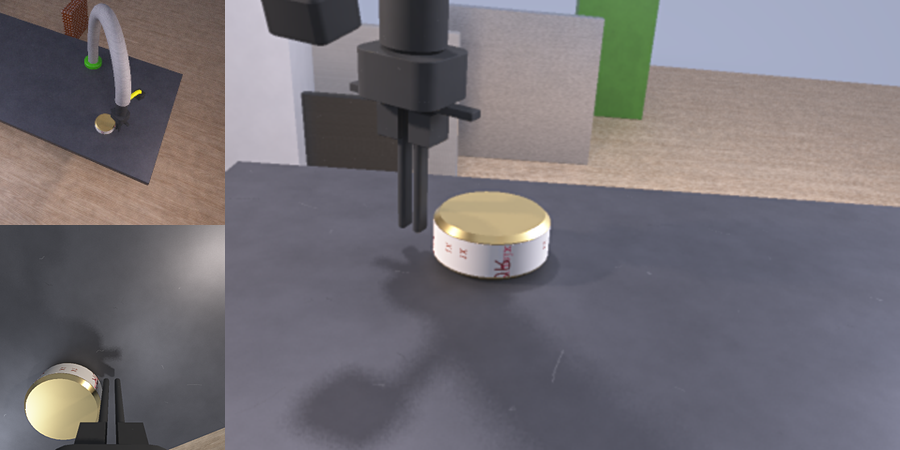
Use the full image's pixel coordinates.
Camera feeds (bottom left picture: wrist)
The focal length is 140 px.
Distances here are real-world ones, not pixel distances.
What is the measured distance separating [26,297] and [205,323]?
0.21m

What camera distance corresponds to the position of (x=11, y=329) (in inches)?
6.46

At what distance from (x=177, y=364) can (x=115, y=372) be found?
0.08 meters

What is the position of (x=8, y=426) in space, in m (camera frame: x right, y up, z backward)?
(-0.145, -0.125, -0.194)

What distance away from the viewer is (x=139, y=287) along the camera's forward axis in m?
0.16

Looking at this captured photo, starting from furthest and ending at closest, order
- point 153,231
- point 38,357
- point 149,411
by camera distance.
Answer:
point 149,411 > point 38,357 > point 153,231

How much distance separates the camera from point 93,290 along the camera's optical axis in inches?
6.20

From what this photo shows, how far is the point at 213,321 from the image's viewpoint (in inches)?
6.69

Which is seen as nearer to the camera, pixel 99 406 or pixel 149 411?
pixel 99 406

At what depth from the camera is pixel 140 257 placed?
0.15 m

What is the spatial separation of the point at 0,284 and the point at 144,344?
178 millimetres

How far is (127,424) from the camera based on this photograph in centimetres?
9.1

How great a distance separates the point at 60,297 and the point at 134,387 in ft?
0.48

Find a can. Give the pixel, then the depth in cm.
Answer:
(63, 400), 14.8 cm

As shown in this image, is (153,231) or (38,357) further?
(38,357)

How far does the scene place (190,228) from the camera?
14.7 cm

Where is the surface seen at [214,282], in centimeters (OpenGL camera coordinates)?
(11.7, 6.3, -16.0)

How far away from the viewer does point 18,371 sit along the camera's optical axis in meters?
0.18
